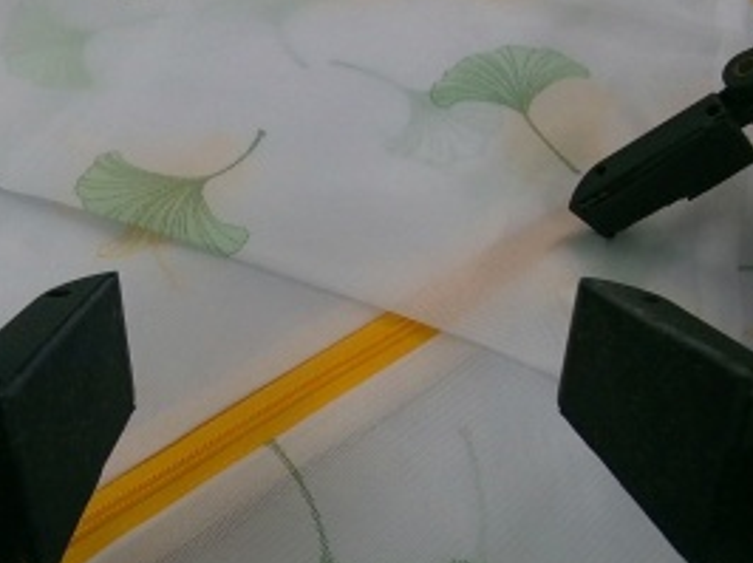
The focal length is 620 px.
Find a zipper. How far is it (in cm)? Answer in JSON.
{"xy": [273, 414], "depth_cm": 14.3}
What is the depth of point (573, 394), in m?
0.103
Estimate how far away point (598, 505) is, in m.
0.135
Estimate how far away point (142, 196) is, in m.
0.177
